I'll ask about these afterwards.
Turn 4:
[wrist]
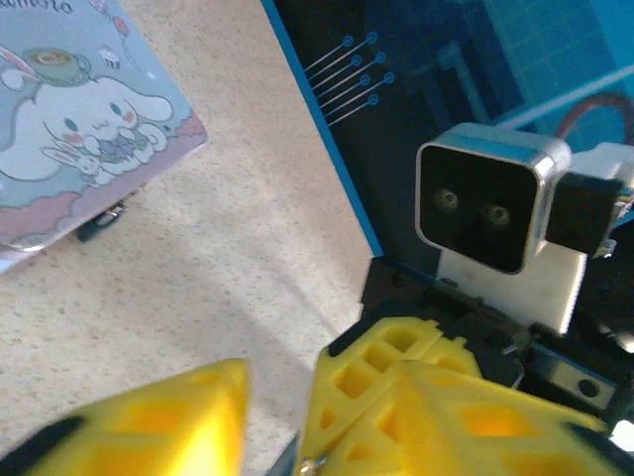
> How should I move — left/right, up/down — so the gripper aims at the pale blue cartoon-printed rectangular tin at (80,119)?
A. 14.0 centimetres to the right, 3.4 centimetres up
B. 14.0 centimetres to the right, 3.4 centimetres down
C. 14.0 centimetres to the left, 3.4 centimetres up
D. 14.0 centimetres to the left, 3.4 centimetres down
C
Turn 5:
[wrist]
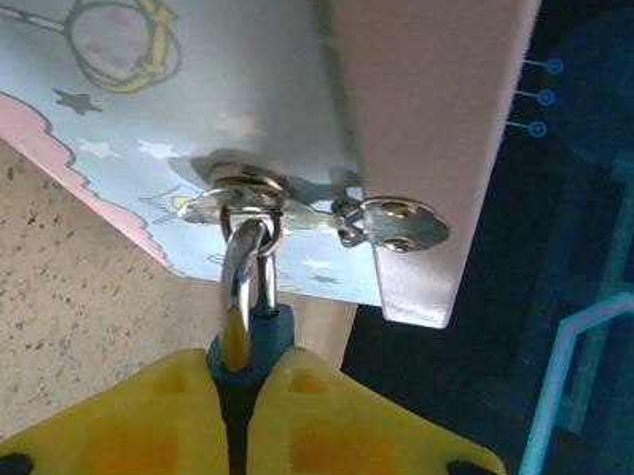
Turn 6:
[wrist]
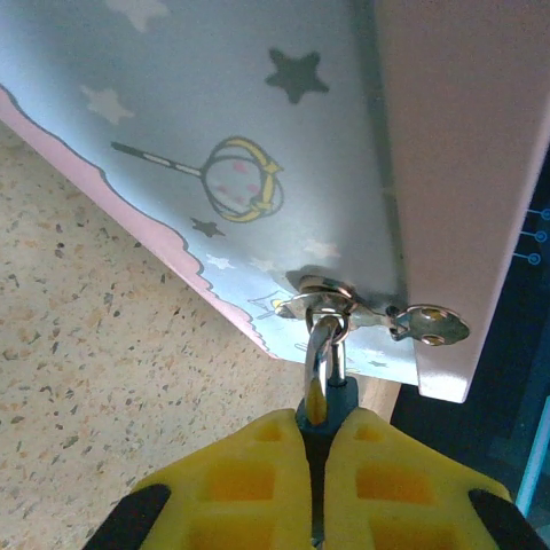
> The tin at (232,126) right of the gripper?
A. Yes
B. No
B
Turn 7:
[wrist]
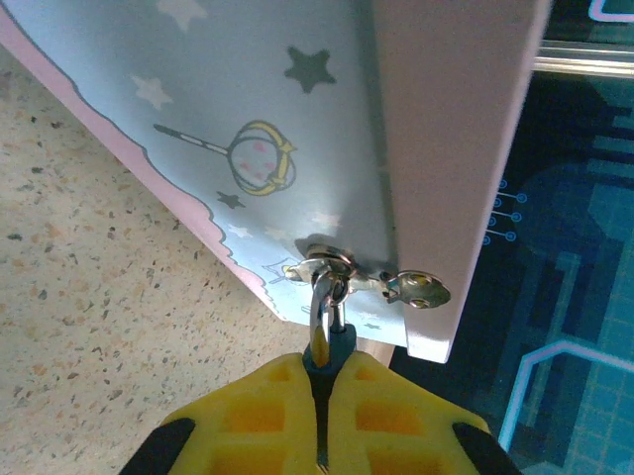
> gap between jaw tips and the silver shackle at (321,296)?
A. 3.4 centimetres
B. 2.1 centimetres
B
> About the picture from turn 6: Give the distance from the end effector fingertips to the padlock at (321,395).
1.4 centimetres.
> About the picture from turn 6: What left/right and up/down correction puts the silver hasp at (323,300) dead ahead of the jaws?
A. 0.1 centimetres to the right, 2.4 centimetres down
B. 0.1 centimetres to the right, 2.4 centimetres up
B
